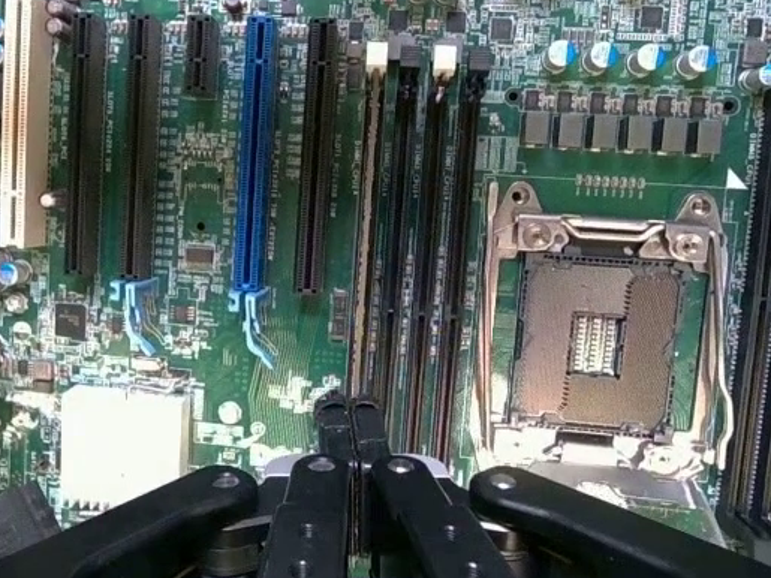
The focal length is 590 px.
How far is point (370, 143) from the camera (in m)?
0.194
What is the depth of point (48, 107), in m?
0.209
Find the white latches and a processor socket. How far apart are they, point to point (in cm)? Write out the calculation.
White latches: pixel (443, 59), depth ≈ 17.5 cm
Processor socket: pixel (602, 334), depth ≈ 19.3 cm
Difference across the image ≈ 10.2 cm
Depth difference = 19.3 − 17.5 = 1.8 cm
Total distance = √(difference across the image² + depth difference²) = √(10.2² + 1.8²) = 10.4 cm
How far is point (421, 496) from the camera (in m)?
0.098
